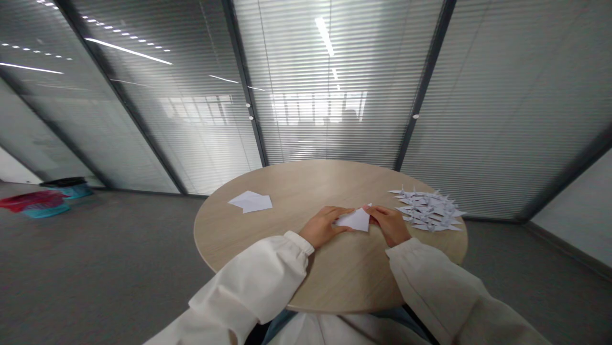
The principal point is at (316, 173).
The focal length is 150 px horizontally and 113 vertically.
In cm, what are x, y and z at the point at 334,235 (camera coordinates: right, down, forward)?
(3.6, 16.8, 31.2)

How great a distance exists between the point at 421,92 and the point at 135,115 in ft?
7.525

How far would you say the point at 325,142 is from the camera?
8.154 feet

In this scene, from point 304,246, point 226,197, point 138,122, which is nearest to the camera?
point 304,246

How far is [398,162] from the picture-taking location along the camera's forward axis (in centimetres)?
116.3

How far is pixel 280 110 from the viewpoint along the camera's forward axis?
777.4cm

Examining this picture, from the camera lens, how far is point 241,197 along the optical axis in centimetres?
54.5

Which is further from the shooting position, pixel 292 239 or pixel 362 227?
pixel 362 227

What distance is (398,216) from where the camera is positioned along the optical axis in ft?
1.061

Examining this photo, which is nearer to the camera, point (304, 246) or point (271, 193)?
point (304, 246)

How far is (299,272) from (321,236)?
0.266ft

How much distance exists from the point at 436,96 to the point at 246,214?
1275 millimetres

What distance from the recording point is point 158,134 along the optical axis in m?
1.455

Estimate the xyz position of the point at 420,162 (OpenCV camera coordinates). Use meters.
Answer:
(0.782, -0.111, 1.155)

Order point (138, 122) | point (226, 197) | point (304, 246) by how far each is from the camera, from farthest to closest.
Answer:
1. point (138, 122)
2. point (226, 197)
3. point (304, 246)

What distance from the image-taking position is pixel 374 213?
0.342 metres

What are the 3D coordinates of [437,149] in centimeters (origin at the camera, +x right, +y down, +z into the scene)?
(87.4, -22.9, 111.0)

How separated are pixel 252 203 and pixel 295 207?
15.2 cm

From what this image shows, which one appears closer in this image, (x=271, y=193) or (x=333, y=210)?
(x=333, y=210)

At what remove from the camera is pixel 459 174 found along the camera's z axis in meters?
1.186

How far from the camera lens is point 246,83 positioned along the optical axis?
101.4cm

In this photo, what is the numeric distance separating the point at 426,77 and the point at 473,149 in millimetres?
761

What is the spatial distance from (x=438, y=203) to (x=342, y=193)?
0.307 metres
